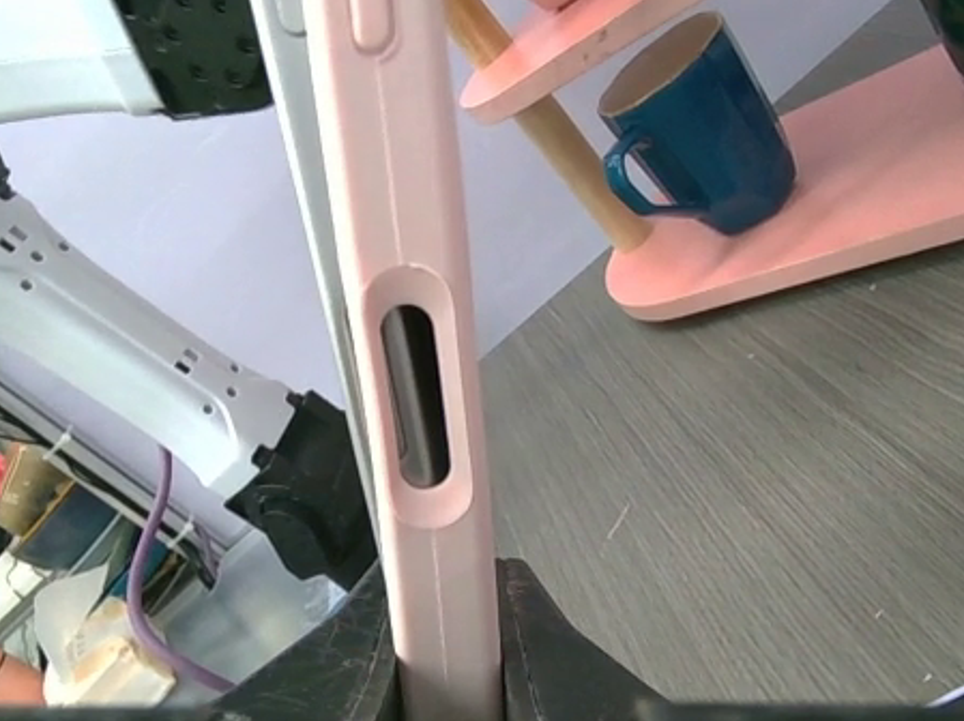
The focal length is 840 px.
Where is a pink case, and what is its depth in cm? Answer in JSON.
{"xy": [372, 13], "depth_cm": 7.5}
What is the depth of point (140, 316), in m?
0.463
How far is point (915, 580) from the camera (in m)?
0.326
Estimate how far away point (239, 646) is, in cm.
72.0
